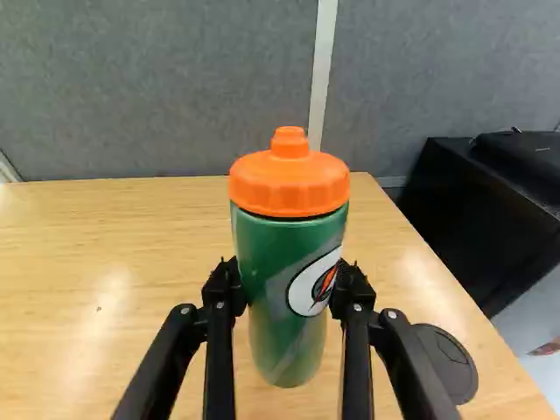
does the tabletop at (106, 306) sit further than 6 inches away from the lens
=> Yes
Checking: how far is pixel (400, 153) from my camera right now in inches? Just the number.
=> 25.7
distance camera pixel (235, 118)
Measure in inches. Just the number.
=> 21.2
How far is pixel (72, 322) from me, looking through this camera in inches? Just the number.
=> 11.2
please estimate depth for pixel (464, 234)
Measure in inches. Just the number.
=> 20.1
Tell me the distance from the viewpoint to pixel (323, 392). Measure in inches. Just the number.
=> 9.3
